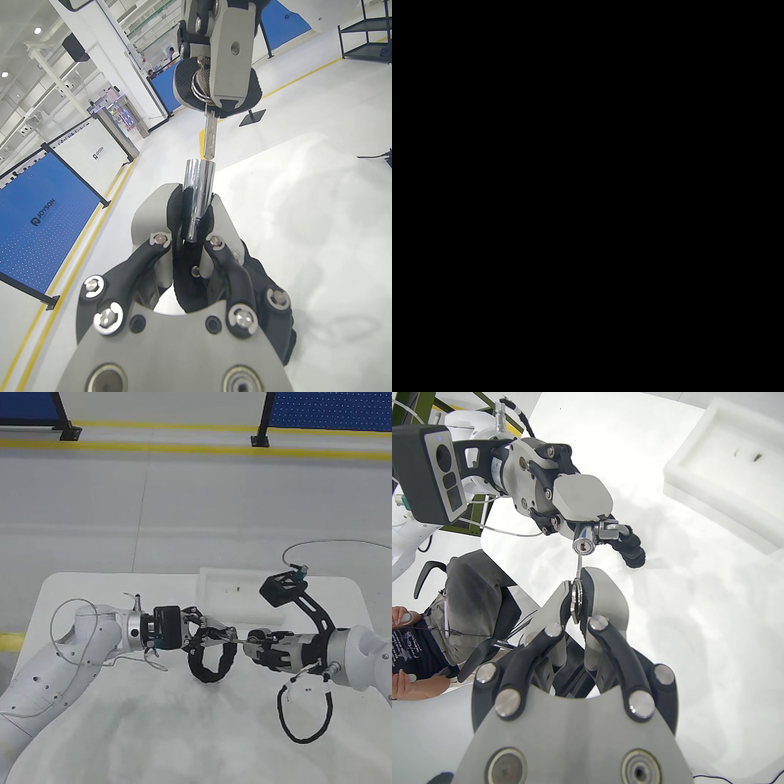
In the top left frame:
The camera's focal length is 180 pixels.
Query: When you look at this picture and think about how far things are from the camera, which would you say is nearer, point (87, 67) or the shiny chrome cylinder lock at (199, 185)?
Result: shiny chrome cylinder lock at (199, 185)
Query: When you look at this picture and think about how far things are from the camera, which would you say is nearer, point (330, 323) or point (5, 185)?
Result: point (330, 323)
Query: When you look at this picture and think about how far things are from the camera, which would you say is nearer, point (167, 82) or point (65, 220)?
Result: point (65, 220)
